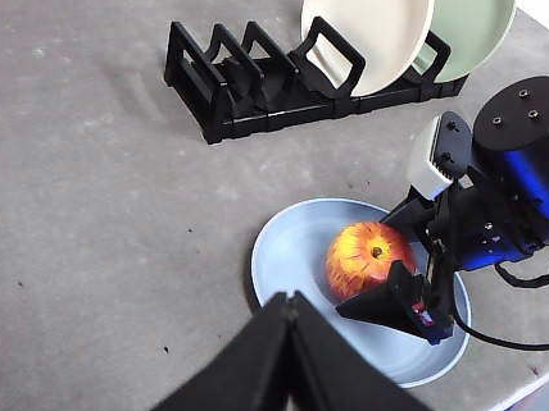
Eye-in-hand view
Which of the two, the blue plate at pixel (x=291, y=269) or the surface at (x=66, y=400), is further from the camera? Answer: The blue plate at pixel (x=291, y=269), I'd say.
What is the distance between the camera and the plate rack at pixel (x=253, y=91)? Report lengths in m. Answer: Somewhere near 0.627 meters.
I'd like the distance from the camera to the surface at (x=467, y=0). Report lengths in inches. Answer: The camera is 28.5 inches from the surface at (x=467, y=0).
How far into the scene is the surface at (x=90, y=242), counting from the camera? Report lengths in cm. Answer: It's roughly 49.3 centimeters from the lens.
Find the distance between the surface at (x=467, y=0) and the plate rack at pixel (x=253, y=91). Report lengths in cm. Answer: Roughly 31.3 centimeters.
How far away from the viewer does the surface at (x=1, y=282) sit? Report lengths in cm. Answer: The surface at (x=1, y=282) sits about 44.8 centimeters away.
